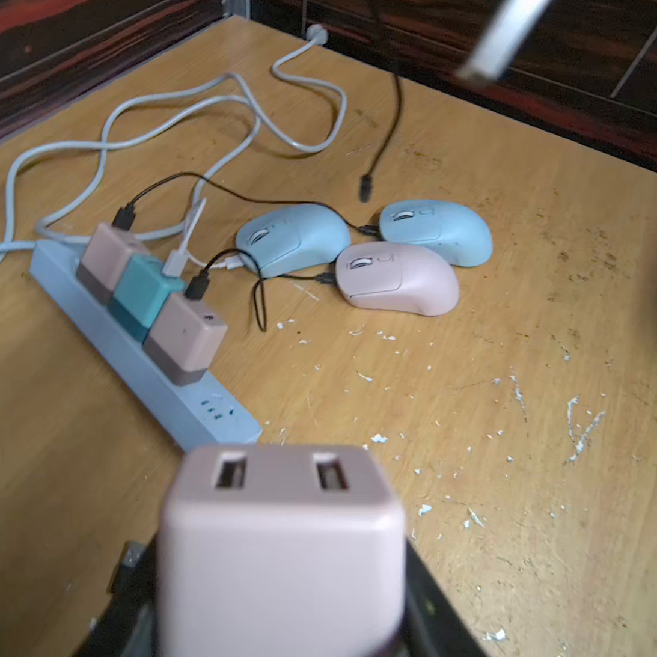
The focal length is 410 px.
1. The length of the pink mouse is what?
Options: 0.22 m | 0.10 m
0.10 m
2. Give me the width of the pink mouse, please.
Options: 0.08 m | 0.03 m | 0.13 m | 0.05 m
0.05 m
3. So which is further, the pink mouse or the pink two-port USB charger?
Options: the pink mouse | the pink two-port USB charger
the pink mouse
